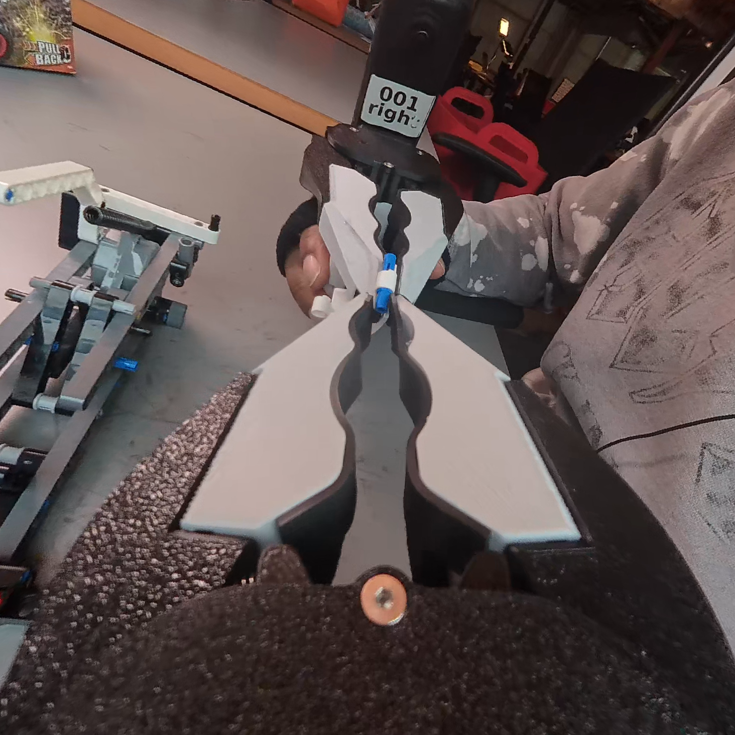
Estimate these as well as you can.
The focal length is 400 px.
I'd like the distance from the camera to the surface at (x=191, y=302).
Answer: about 27.0 cm
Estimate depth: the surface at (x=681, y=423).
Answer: about 20.4 cm
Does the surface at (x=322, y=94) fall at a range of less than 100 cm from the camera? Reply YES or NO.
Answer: YES
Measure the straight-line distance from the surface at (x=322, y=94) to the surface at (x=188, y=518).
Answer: about 80.5 cm
